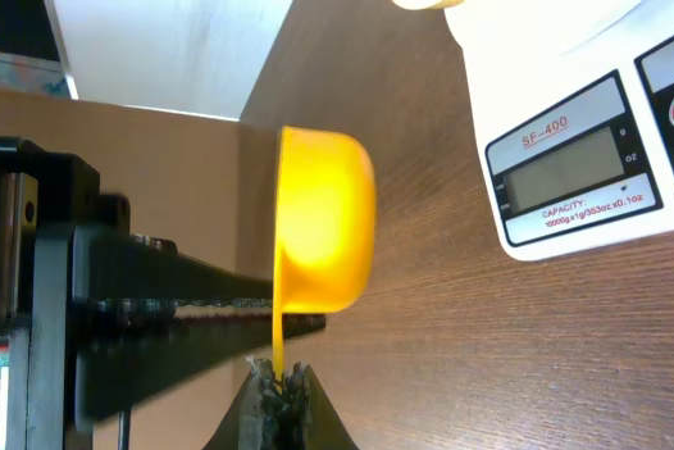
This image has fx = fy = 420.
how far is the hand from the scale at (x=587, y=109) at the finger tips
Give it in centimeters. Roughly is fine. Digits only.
17
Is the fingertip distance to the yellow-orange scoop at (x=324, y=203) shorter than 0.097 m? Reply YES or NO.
YES
